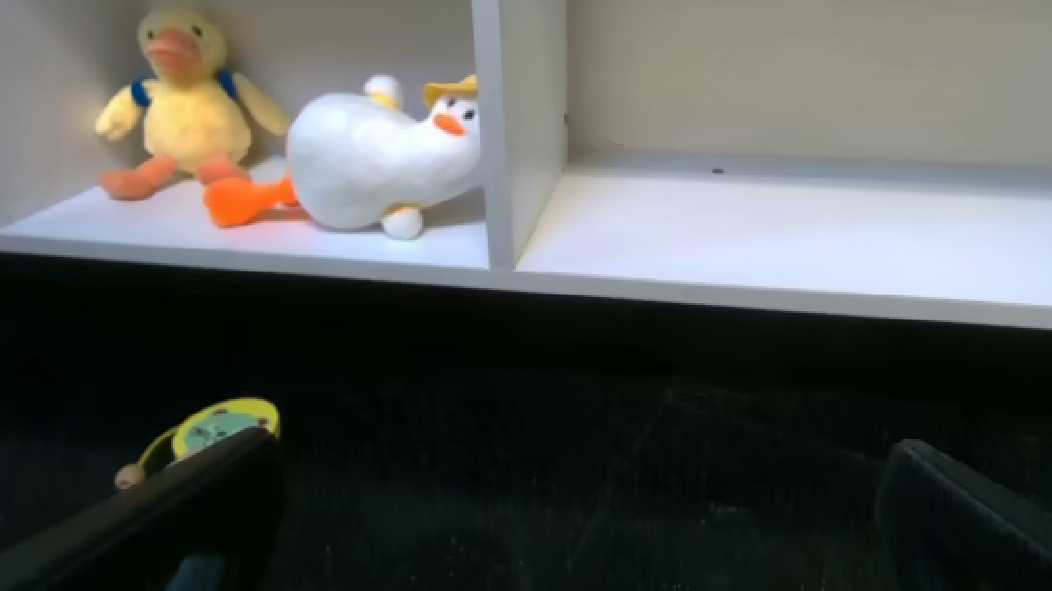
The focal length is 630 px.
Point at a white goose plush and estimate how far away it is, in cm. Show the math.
Location: (379, 165)
Endpoints: (341, 95), (343, 229)
Size in pixels = √((343 - 341)² + (229 - 95)²) = 134 px
Physical size ≈ 7.4 cm
Depth = focal length · physical size / size in pixels = 630 · 7.4 / 134 = 34.8 cm
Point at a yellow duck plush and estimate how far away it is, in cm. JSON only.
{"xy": [191, 100], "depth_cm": 41.7}
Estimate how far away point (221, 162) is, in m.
0.419
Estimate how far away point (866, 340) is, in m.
0.413
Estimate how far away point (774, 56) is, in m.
0.445
